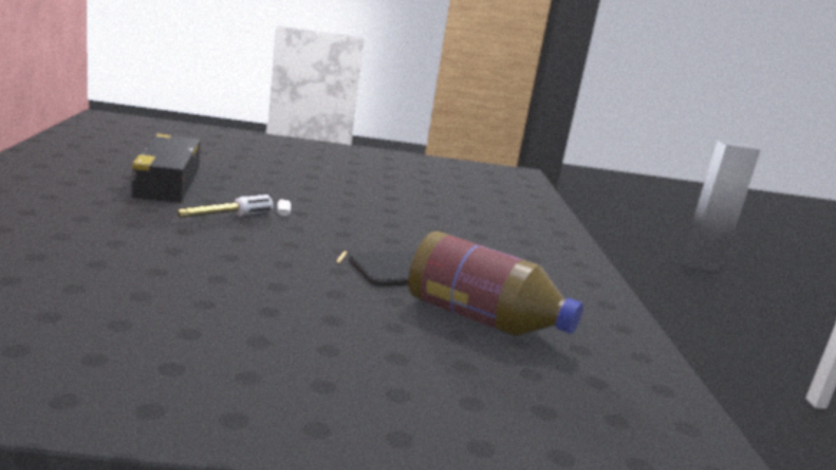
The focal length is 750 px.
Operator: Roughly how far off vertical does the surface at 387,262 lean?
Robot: 90 deg
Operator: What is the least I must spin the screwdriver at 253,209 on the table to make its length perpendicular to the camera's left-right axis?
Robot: 43 deg
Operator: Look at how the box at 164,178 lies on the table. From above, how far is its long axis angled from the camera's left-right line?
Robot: 82 deg
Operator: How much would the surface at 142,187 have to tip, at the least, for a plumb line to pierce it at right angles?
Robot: 90 deg
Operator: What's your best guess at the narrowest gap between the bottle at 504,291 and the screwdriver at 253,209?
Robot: 10.0 in
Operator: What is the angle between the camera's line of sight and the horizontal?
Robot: 19 deg
